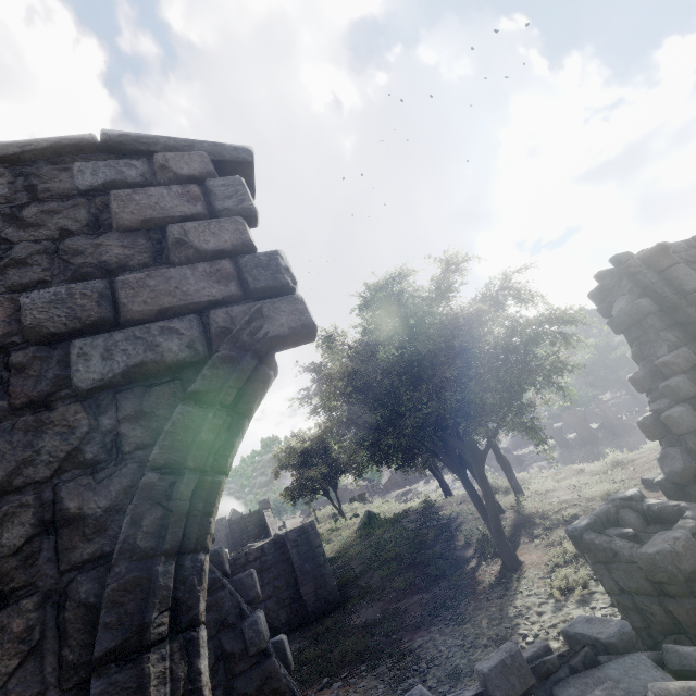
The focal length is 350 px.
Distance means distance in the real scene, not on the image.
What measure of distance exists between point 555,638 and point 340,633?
22.4 feet

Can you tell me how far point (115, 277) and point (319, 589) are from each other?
1482cm

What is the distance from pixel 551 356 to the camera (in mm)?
9828

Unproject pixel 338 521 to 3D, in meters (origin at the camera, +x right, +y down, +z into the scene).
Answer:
(-0.75, 14.16, 28.41)

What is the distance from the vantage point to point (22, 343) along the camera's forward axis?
1942 millimetres

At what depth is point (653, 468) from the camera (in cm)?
1330

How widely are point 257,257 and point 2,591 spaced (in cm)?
208

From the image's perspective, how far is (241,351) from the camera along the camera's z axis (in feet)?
6.82

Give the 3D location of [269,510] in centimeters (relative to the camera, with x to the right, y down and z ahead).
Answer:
(-855, 1764, 3775)

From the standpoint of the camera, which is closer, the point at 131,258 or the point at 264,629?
the point at 131,258

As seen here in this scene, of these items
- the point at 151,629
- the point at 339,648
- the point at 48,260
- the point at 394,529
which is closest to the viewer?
the point at 151,629

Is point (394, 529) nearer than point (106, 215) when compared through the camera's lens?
No

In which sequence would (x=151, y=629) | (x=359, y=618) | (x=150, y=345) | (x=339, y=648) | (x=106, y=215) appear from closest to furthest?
(x=151, y=629) < (x=150, y=345) < (x=106, y=215) < (x=339, y=648) < (x=359, y=618)

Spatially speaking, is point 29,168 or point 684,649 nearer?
point 29,168

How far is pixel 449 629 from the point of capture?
344 inches

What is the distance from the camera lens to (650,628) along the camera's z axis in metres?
4.87

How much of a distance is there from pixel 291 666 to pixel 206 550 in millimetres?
3596

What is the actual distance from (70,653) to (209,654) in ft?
10.6

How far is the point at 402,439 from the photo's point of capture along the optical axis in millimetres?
10875

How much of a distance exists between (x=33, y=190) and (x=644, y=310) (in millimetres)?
9676

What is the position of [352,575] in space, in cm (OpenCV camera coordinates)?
(21, 997, 1523)

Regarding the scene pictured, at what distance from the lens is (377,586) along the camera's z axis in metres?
13.2

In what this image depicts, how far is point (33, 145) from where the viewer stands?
2.73 meters
